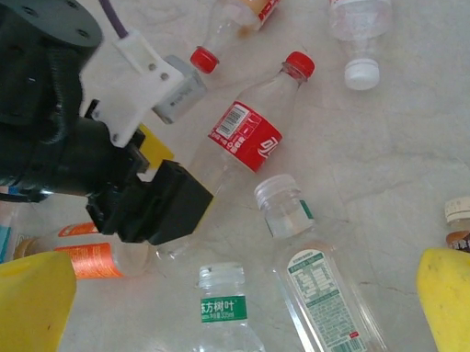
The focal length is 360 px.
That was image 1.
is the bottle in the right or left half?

right

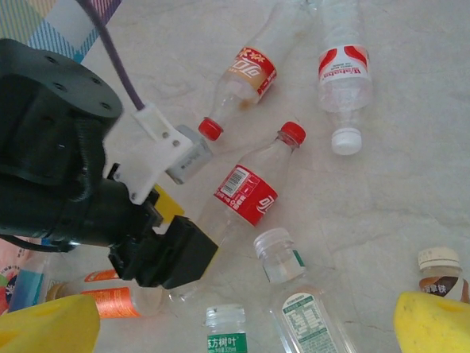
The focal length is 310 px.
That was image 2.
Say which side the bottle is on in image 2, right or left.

right

